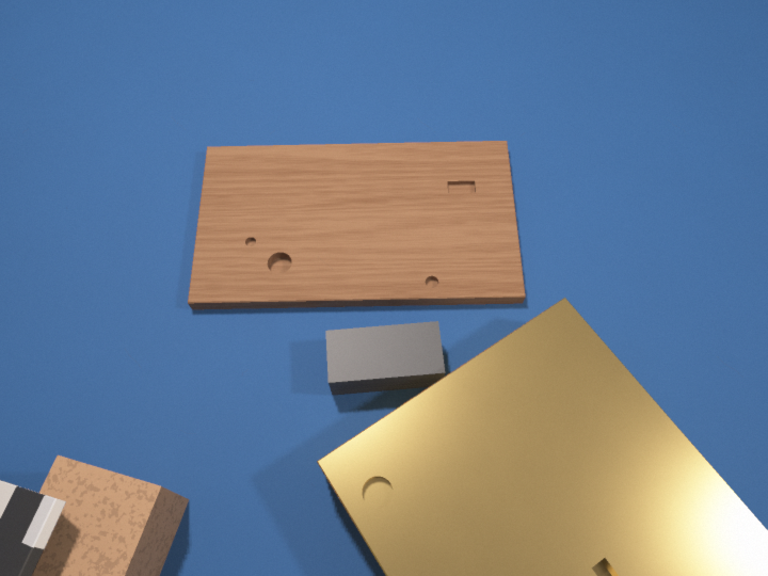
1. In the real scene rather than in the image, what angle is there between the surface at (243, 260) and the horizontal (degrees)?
0
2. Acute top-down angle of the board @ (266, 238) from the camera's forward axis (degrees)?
89
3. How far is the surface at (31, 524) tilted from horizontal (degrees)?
38
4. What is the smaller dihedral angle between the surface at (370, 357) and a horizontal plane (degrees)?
0
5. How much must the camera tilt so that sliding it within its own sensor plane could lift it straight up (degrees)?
65
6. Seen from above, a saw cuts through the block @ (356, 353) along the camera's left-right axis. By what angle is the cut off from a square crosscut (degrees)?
87
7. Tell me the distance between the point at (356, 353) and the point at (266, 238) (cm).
9
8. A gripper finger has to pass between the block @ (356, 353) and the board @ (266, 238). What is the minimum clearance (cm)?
2
